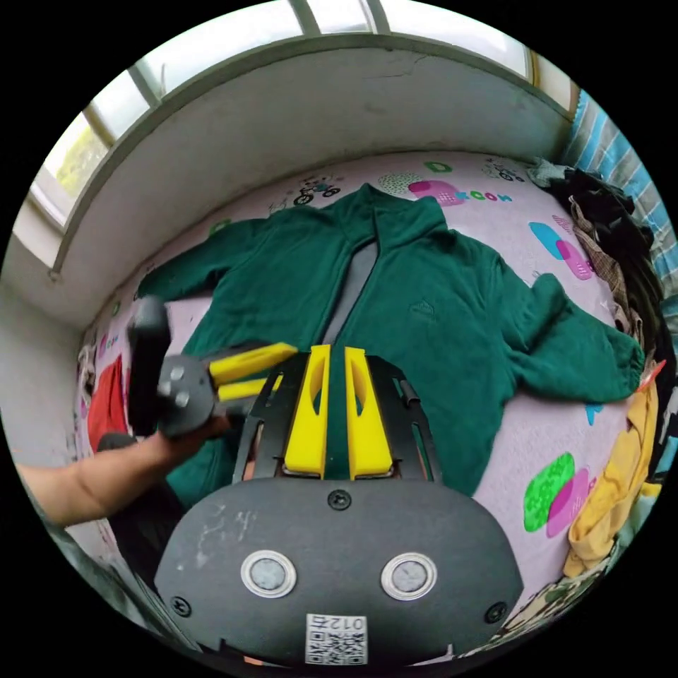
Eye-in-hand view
I'm checking: pixel (x=191, y=310) further than 0.9 m from the camera? Return a boolean. false
Give me the depth of pixel (x=445, y=453). 0.208 m
Of pixel (x=395, y=197) and pixel (x=419, y=268), which sits deeper in the scene? pixel (x=395, y=197)
the depth at pixel (x=288, y=381)? 0.090 m
